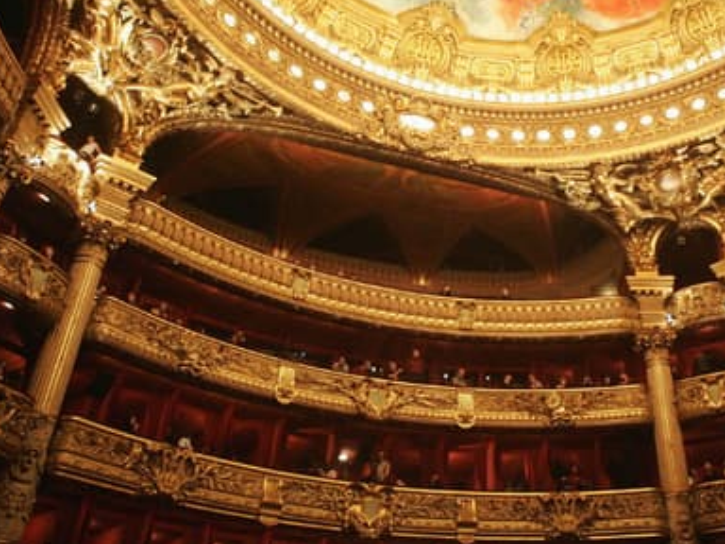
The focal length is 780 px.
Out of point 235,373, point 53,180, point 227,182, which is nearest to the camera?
point 53,180

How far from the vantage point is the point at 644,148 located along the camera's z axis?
1922cm

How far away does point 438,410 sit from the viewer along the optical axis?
18743 mm

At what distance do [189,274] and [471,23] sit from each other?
990 cm

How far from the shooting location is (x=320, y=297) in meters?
19.4

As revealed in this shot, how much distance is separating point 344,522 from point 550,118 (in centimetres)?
1123

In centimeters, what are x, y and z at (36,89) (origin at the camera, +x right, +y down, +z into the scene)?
(-544, -311, 1380)

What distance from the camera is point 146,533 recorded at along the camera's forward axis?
15511 mm

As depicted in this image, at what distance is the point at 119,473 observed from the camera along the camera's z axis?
1455 cm

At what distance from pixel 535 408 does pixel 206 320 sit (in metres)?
8.15

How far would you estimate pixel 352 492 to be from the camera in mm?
16871

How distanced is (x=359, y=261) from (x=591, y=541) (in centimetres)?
1002

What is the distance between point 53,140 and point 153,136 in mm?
2674

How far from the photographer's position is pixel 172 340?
16667 millimetres

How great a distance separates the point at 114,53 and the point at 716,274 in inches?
557

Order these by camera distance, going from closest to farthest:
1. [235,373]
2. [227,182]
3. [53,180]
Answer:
[53,180], [235,373], [227,182]

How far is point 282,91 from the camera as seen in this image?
18.6 metres

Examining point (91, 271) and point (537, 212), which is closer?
point (91, 271)

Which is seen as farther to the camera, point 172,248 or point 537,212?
point 537,212

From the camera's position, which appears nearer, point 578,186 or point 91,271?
point 91,271

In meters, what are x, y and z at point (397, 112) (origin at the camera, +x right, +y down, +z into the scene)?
(0.93, -4.10, 19.83)

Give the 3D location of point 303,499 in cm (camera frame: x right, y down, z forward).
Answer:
(-115, 463, 1656)

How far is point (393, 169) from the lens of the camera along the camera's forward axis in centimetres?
2105
